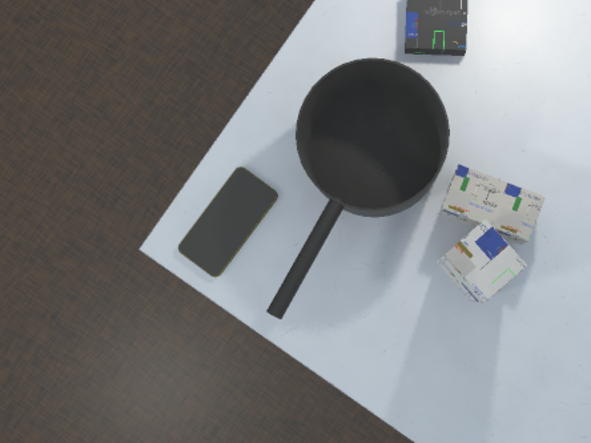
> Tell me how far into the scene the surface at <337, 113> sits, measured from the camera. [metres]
1.22
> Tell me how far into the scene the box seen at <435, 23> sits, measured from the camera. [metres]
1.19
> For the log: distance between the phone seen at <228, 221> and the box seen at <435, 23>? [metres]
0.40
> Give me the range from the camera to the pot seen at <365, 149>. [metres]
1.21
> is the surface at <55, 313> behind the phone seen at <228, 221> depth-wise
Yes.
